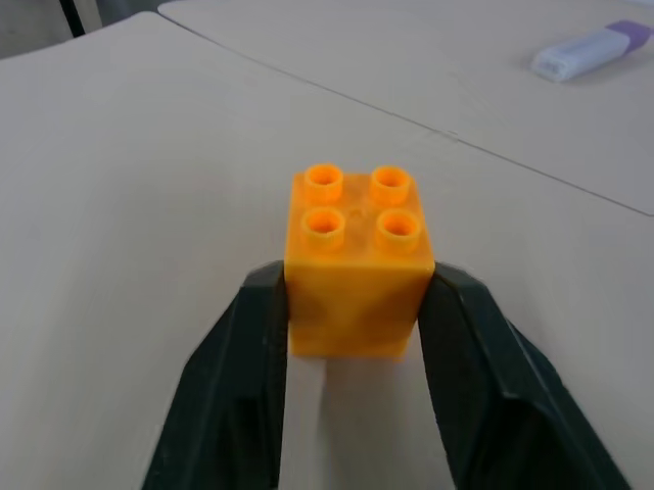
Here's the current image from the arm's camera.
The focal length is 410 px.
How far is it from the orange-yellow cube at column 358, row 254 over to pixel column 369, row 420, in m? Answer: 0.038
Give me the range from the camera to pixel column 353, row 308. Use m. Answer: 0.092
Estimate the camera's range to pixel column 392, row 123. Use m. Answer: 0.196
